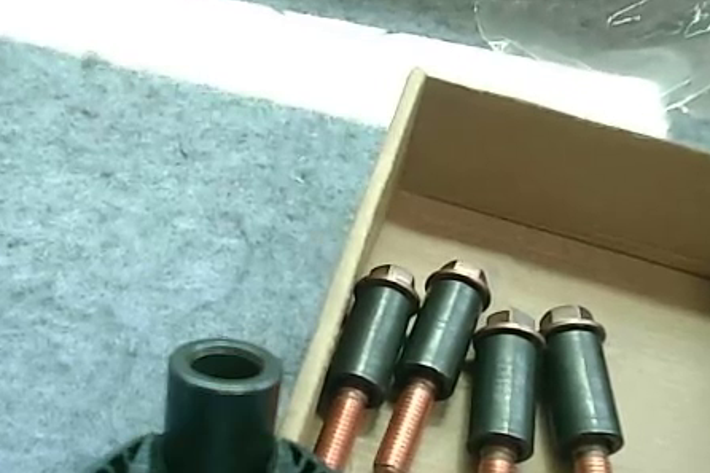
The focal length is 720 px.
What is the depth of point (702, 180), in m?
0.226
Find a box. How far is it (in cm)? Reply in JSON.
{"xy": [553, 179], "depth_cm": 24.3}
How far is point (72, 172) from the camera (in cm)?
26.0
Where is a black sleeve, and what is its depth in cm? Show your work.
Pixel: (223, 445)
Endpoints: (163, 449), (271, 459)
Size in pixels = √((271 - 163)² + (459 - 449)²) = 108 px
Real size ≈ 1.8 cm
Depth = focal length × real size / size in pixels = 720 × 1.8 / 108 = 12.0 cm
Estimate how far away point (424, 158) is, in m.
0.253
